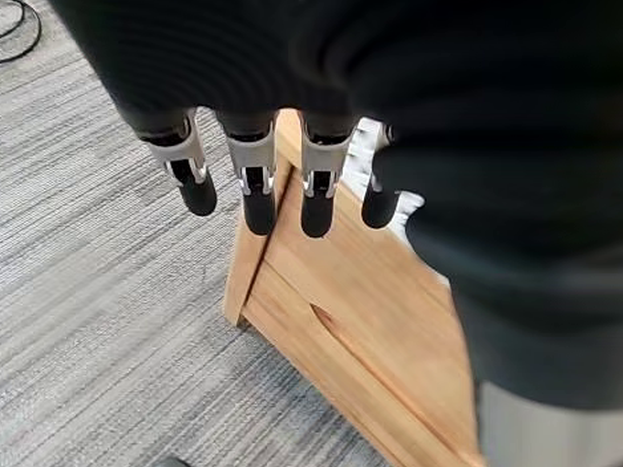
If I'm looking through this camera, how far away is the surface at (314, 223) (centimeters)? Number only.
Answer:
19.7
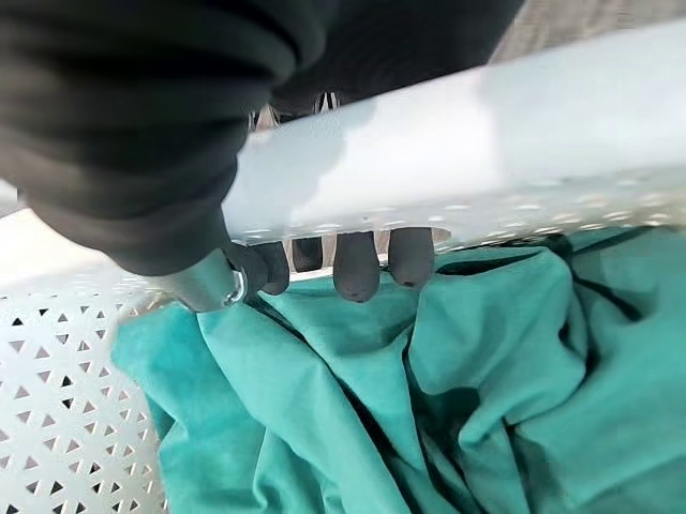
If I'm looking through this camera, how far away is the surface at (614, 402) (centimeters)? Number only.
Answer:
12.0
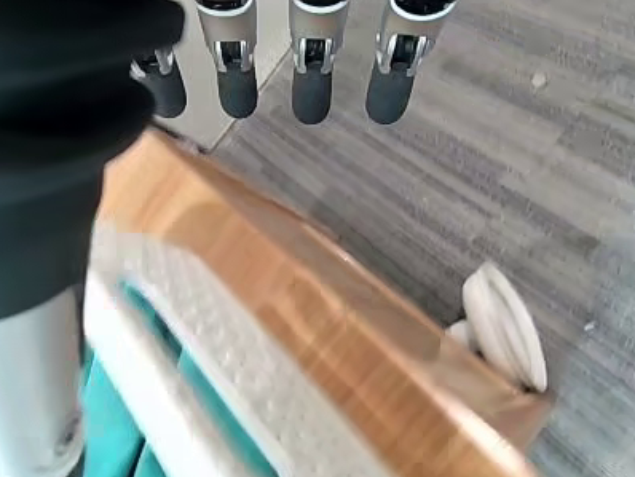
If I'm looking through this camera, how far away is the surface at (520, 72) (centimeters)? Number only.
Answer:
70.0
